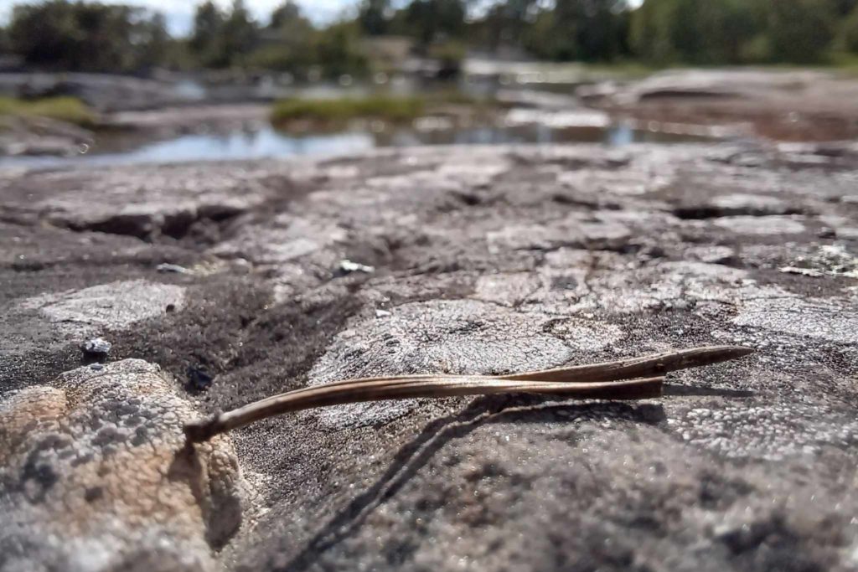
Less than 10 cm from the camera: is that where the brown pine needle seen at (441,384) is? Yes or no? Yes
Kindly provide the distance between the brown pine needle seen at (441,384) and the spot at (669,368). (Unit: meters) 0.018
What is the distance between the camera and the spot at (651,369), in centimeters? 6.8
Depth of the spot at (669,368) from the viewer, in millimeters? 68
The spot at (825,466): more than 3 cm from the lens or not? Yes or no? Yes
